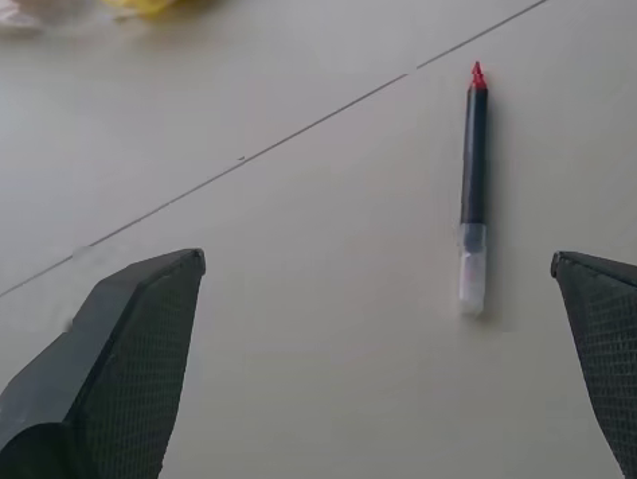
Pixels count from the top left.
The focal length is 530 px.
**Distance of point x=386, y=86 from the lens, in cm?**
24

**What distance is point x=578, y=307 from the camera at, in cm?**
9

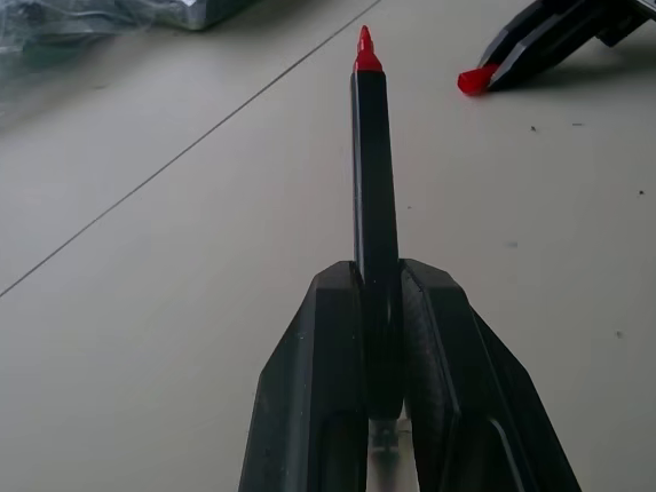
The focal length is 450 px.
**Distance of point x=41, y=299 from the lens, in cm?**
20

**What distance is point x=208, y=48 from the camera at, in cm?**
33

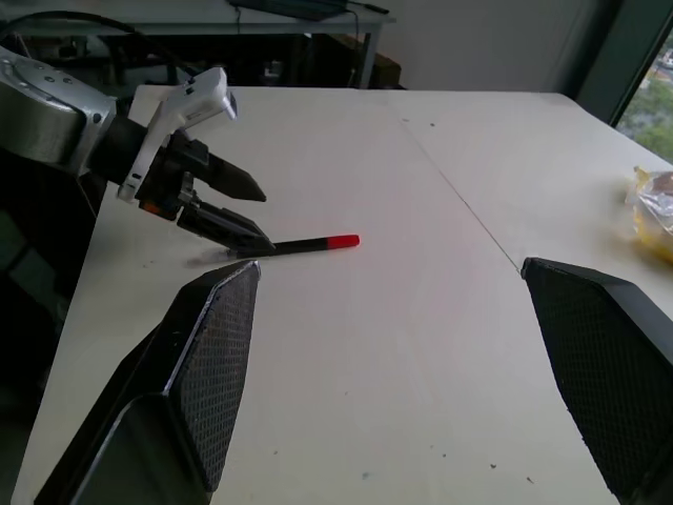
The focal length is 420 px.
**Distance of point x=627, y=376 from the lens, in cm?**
7

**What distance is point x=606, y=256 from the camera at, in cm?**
42

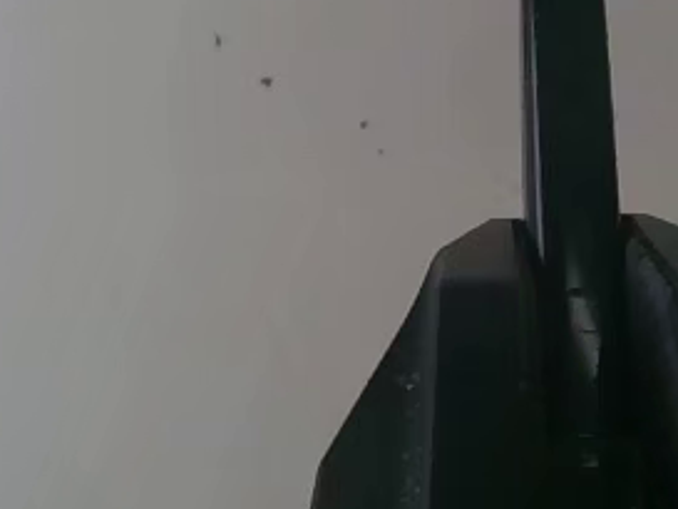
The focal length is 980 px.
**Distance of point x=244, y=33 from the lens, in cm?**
20

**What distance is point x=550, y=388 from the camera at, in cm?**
8

